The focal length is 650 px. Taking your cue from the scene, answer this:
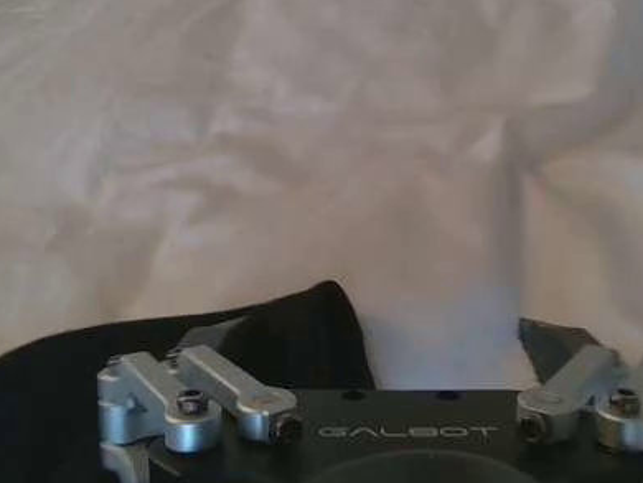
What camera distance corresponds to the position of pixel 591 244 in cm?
22.7

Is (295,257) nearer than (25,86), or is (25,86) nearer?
(295,257)

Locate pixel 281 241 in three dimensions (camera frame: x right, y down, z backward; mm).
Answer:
(-17, 0, -285)

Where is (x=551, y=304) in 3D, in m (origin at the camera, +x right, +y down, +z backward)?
(0.078, 0.021, -0.217)

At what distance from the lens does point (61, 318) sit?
29.0 centimetres

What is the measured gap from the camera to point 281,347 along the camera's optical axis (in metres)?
0.21

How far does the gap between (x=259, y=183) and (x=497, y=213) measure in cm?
13.2

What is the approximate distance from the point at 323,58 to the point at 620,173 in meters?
0.23

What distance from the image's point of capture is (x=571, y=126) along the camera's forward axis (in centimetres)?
28.1

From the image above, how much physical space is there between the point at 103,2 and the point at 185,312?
0.50 meters

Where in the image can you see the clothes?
(33, 419)

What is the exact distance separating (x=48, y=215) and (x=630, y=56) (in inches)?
12.90

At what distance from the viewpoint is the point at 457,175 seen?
26.9 cm

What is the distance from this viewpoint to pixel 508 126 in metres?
0.29

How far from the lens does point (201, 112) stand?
16.41 inches

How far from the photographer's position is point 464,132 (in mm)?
314

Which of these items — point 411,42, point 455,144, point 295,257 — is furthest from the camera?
point 411,42

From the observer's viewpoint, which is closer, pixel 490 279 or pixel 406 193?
pixel 490 279
